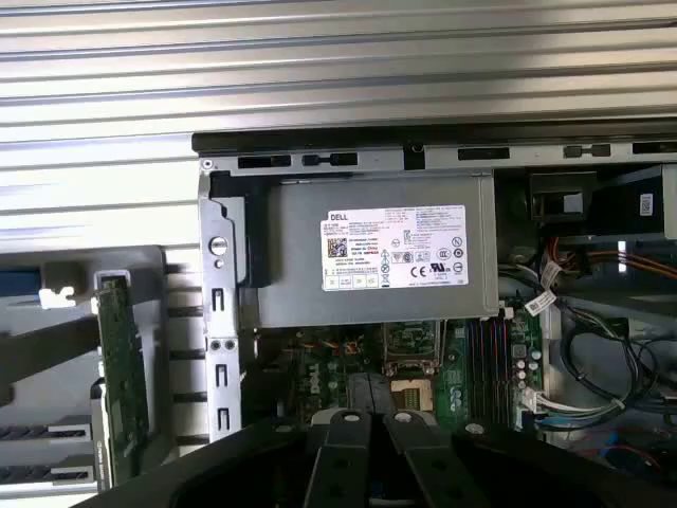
Out of pixel (332, 203) and pixel (477, 28), closest to the camera is pixel (332, 203).
Pixel (329, 342) is at a depth of 36.2 cm.
Looking at pixel (589, 255) and pixel (623, 483), the camera sits closer to pixel (623, 483).
From the viewpoint of this photo, pixel (653, 451) is 36.6 cm away.
Seen from the camera, pixel (191, 278) lies at a depth of 37.7 cm.
Measured point to point, pixel (191, 278) and pixel (332, 203) are 20.7 cm apart.
